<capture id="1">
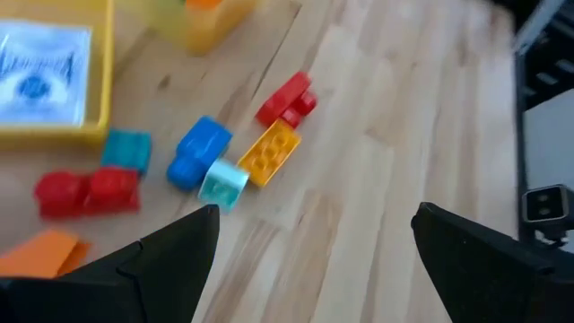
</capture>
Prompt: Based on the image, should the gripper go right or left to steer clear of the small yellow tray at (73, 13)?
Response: right

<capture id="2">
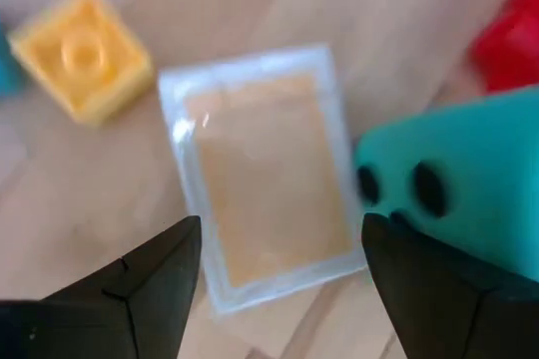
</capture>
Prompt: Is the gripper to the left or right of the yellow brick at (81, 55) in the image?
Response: right

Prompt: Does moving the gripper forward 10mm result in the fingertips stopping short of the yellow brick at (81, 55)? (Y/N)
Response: Y

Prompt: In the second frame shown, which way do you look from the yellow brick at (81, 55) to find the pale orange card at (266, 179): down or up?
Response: down

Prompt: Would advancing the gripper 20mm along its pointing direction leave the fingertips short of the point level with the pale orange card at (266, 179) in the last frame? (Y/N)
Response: Y

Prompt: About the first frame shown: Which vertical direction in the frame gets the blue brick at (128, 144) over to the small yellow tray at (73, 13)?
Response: up

